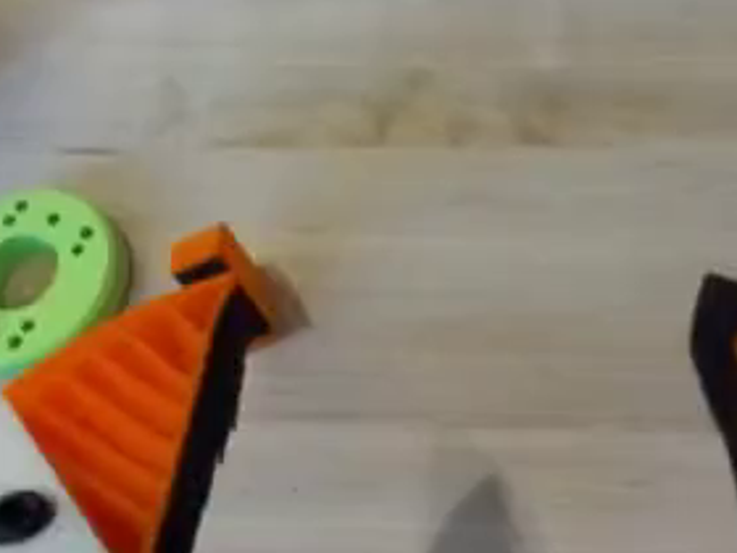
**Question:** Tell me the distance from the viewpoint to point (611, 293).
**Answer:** About 41.6 cm from the camera.

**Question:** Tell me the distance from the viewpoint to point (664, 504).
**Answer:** About 37.8 cm from the camera.

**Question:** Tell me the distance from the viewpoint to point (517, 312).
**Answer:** About 42.1 cm from the camera.

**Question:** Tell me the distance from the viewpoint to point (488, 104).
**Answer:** About 46.7 cm from the camera.

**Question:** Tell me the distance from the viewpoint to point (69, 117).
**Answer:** About 50.9 cm from the camera.

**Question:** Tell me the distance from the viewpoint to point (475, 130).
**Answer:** About 46.2 cm from the camera.

